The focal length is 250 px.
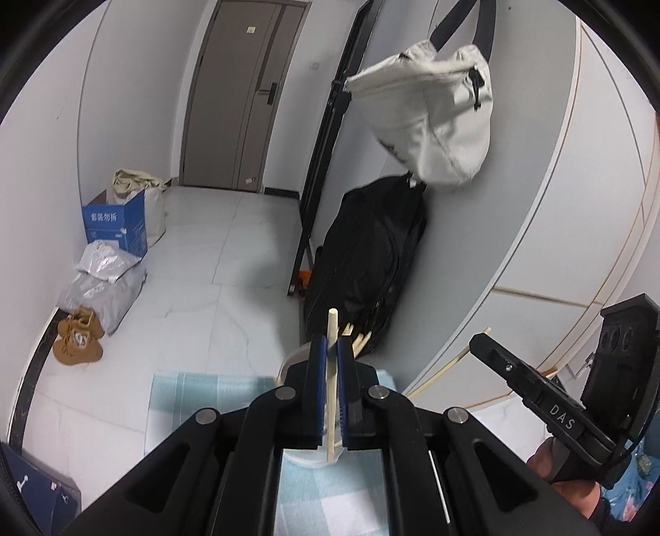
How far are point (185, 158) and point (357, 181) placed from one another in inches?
77.12

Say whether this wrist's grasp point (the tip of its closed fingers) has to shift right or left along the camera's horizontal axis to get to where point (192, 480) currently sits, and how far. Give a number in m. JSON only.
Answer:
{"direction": "left", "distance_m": 0.032}

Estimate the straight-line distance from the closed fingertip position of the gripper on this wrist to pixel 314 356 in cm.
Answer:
3.3

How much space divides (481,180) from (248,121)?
2.217 meters

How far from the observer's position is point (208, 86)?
155.8 cm

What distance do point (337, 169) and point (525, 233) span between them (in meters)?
1.064

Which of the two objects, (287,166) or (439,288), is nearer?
(439,288)

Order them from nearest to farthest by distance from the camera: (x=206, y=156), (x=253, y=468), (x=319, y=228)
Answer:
(x=253, y=468)
(x=319, y=228)
(x=206, y=156)

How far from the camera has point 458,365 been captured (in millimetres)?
478

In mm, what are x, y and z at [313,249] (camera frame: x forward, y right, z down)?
(1487, -96, -192)

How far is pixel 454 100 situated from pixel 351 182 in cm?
76.4

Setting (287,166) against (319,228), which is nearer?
(319,228)

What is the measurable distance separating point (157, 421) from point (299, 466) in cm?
23.2

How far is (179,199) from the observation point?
72.14 inches

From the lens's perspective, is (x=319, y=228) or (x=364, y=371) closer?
(x=364, y=371)

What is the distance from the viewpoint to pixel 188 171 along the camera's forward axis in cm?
202.7

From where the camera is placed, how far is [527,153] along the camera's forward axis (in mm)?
248

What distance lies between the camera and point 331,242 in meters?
0.612

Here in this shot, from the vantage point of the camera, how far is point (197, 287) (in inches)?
44.03

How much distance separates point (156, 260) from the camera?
1172mm

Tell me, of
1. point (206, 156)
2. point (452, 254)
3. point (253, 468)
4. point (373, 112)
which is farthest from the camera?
point (206, 156)

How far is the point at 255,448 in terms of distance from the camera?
53mm

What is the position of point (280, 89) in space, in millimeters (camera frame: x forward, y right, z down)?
(1729, -432, -1693)

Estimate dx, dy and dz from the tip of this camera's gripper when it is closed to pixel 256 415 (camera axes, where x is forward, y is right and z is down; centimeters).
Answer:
(-6.5, -2.1, 0.4)

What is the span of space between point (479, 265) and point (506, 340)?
0.840 feet

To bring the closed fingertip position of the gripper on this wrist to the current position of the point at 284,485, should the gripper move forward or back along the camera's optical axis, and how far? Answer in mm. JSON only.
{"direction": "forward", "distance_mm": 145}

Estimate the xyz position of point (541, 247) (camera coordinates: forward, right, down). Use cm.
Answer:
(31.7, 36.0, -5.9)
